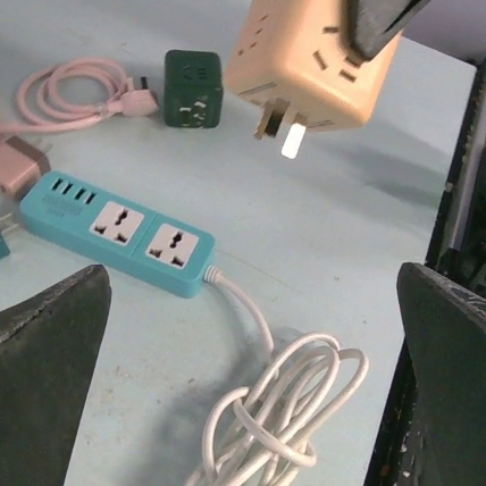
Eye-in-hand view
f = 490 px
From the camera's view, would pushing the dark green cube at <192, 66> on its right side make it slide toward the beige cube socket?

No.

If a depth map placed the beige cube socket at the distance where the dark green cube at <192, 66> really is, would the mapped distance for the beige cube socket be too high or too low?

Too high.

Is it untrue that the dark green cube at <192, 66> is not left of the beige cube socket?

Yes.

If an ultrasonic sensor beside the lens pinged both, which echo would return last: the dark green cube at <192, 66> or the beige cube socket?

The dark green cube.

